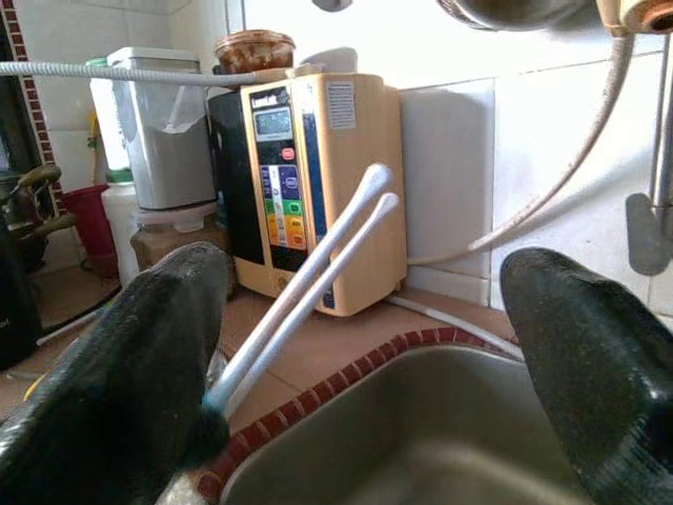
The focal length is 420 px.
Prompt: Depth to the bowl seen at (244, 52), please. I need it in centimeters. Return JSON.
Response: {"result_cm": 57.0}

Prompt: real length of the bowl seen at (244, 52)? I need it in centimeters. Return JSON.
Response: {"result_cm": 10.9}

